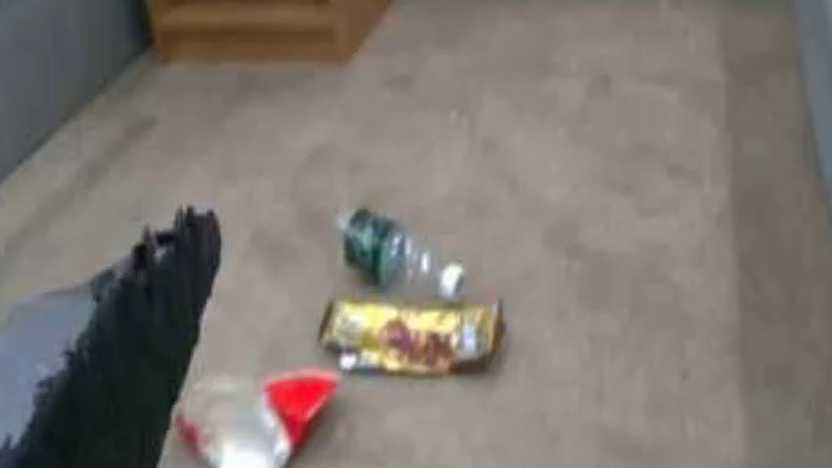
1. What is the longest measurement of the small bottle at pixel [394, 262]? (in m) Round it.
Around 0.16 m.
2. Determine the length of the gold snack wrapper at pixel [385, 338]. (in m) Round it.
Around 0.20 m.
